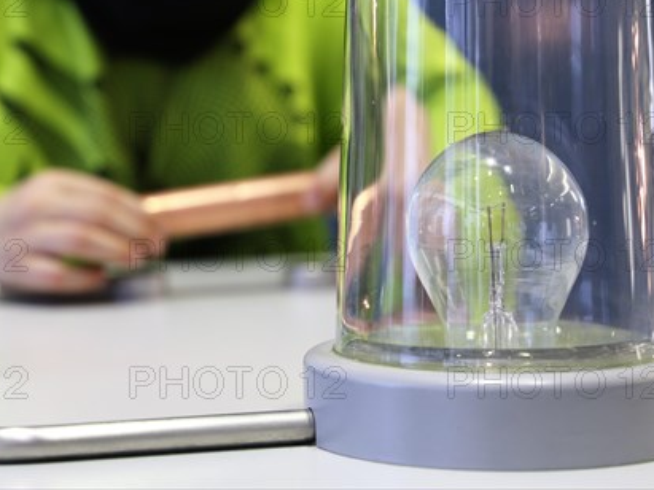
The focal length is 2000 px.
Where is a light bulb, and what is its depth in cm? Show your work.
Pixel: (497, 241)
Endpoints: (494, 132), (502, 349)
Size in the image = √((502 − 494)² + (349 − 132)²) = 217 px
Actual size ≈ 7.4 cm
Distance = focal length × actual size ÷ size in the image = 2000 × 7.4 ÷ 217 = 68.2 cm
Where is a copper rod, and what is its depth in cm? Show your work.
Pixel: (237, 204)
Endpoints: (150, 213), (323, 193)
Size in the image = √((323 − 150)² + (213 − 193)²) = 174 px
Actual size ≈ 11.2 cm
Distance = focal length × actual size ÷ size in the image = 2000 × 11.2 ÷ 174 = 128.7 cm
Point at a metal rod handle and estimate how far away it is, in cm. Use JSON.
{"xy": [86, 435], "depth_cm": 64.6}
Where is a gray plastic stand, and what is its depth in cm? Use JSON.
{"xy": [509, 412], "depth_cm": 62.0}
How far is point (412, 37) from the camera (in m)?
0.71
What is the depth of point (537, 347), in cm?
66.6
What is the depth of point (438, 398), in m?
0.62
